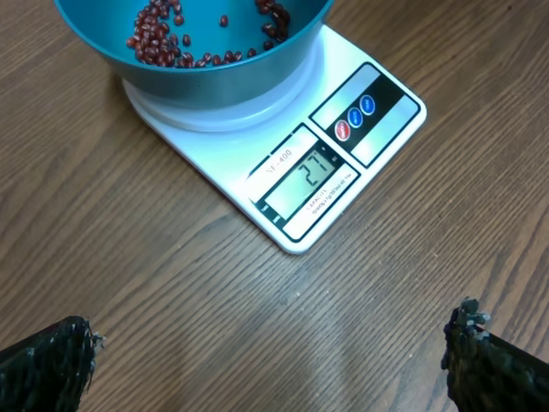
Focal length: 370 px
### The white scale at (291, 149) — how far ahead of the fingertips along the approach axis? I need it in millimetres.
About 178 mm.

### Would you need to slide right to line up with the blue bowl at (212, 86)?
No.

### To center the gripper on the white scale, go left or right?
Right.

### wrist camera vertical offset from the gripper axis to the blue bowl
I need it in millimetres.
42 mm up.

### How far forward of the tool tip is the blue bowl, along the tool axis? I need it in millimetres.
About 139 mm.

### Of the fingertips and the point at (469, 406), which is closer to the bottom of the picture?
The point at (469, 406).

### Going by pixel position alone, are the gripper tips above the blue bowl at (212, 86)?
No.

